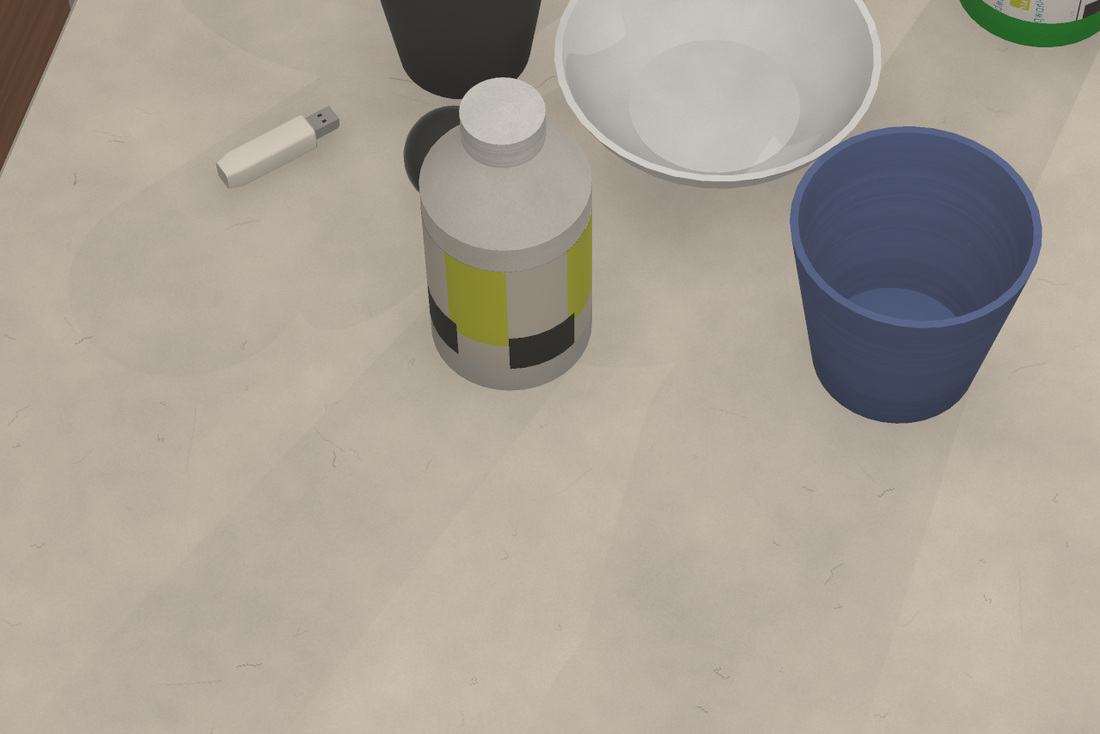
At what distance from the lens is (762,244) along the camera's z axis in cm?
106.0

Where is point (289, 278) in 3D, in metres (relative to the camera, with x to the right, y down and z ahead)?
(-0.102, -0.035, 1.054)

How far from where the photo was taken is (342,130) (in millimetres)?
1095

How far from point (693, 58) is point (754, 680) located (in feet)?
0.931

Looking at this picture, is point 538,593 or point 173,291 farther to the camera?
point 173,291

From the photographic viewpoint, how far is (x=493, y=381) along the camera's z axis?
1.019m

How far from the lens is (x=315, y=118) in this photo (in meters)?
1.086

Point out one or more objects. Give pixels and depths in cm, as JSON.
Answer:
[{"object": "plug", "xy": [275, 148], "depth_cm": 107.5}, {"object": "cup", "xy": [912, 261], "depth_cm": 103.1}]

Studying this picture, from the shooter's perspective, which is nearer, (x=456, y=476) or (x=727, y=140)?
(x=456, y=476)

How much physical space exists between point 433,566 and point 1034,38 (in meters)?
0.344

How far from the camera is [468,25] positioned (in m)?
1.052

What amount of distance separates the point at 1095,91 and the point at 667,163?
0.181 metres

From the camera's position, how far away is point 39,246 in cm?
106.4

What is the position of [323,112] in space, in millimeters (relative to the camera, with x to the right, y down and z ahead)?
(-91, -103, 1088)

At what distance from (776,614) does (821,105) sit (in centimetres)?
22.9

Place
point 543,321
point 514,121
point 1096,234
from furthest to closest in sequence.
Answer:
point 1096,234
point 543,321
point 514,121

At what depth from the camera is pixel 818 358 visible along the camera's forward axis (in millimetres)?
1006

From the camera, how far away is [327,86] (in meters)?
1.108
